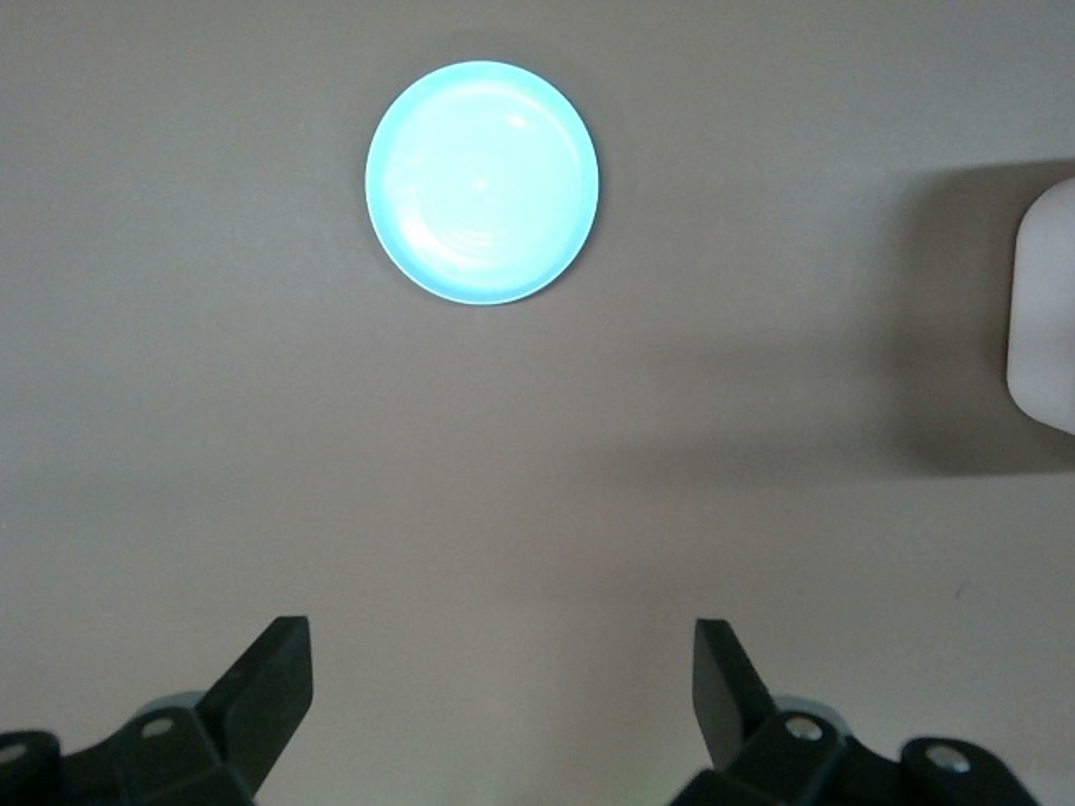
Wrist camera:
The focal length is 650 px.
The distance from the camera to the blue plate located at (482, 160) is 52.7 cm.
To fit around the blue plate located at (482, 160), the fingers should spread 18.7 cm.
